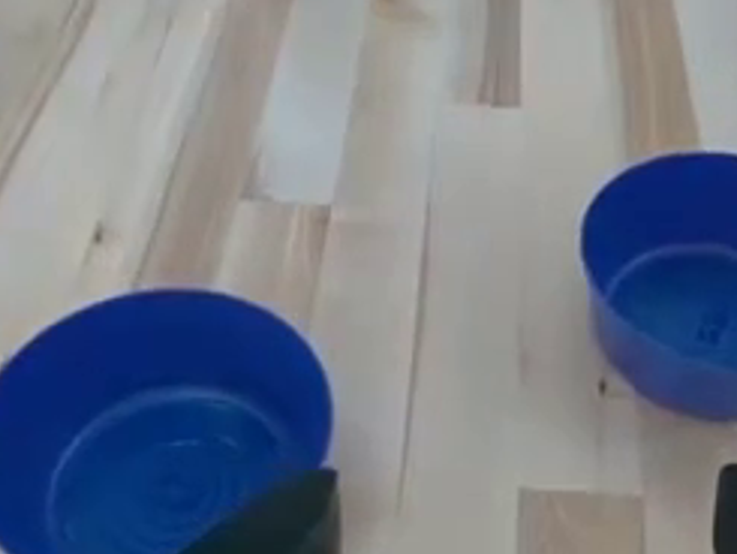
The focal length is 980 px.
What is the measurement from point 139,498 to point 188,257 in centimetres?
12.8

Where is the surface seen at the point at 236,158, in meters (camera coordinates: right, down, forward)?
(-0.064, -0.058, 0.495)

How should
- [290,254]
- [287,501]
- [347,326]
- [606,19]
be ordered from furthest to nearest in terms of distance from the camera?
1. [606,19]
2. [290,254]
3. [347,326]
4. [287,501]

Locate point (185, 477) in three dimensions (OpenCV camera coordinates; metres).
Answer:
(-0.067, 0.074, 0.362)

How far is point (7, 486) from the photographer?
0.34 metres

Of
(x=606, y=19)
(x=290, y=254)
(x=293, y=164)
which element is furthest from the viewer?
(x=606, y=19)

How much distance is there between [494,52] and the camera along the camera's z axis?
1.821 ft

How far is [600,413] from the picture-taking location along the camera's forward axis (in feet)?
1.25

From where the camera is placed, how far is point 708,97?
52.2cm

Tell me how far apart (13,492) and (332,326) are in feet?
0.46

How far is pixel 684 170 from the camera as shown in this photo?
417 millimetres

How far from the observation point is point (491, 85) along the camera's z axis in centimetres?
53.3

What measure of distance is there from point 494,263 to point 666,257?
0.08m

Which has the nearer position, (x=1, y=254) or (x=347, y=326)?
(x=347, y=326)

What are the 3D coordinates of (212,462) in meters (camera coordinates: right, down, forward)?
(-0.058, 0.070, 0.367)

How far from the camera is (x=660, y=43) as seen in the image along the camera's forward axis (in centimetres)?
55.7

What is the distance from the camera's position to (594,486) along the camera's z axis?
358mm

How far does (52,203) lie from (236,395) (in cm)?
16.0

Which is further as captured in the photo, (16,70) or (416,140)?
(16,70)

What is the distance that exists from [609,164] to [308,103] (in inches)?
6.31

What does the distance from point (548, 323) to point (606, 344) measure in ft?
0.10

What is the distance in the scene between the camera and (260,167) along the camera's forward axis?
1.610 feet

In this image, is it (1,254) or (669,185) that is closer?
(669,185)
